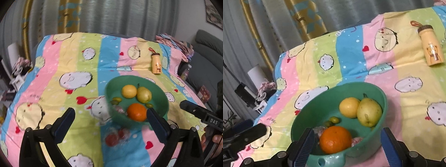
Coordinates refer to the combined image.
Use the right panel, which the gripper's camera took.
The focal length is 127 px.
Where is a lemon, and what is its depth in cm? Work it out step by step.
Location: (349, 107)
Opposite edges: (346, 117), (351, 96)
Apparent size = sqrt((351 - 346)^2 + (117 - 96)^2) = 22 px
True size: about 5.1 cm
Distance = focal length * true size / apparent size = 127 * 5.1 / 22 = 29.4 cm
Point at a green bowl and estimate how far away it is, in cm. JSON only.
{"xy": [307, 116], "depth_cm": 30.5}
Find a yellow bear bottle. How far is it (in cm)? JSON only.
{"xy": [432, 46], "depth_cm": 32.1}
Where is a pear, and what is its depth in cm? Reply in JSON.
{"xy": [369, 112], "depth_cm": 25.1}
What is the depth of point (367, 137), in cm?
16.6
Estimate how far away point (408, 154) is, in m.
0.074
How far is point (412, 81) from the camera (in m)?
0.337
